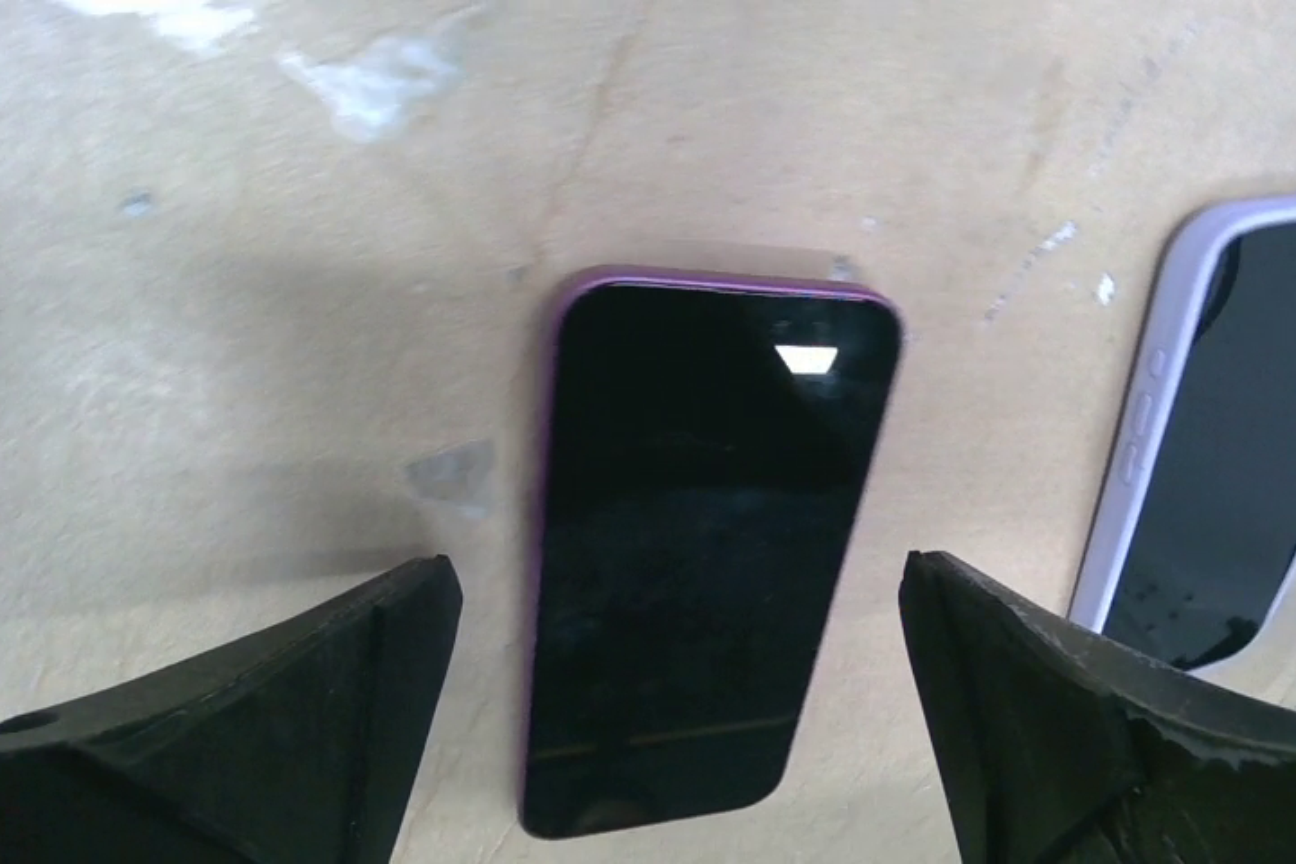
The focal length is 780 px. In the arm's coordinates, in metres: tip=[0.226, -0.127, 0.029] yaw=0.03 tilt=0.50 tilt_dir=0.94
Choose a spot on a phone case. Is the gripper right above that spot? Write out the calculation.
Phone case: pixel (1190, 261)
Going straight down, the gripper lands at: (660, 526)
Offset right in the picture ~ 0.123 m
Offset up in the picture ~ 0.048 m
Picture right, in the arm's axes = (cos(yaw), sin(yaw)) = (cos(0.03), sin(0.03)) = (1.000, 0.030)
Picture up, in the arm's axes = (-sin(yaw), cos(yaw)) = (-0.030, 1.000)
Move = offset right * picture right + offset up * picture up = 0.123 * (1.000, 0.030) + 0.048 * (-0.030, 1.000) = (0.122, 0.052) m
Target = tip + move = (0.226, -0.127) + (0.122, 0.052) = (0.348, -0.075) m
Distance to move = sqrt(0.122**2 + 0.052**2) = 0.133 m
Lined up (within 0.02 m)? 0.133 >= 0.02, so no
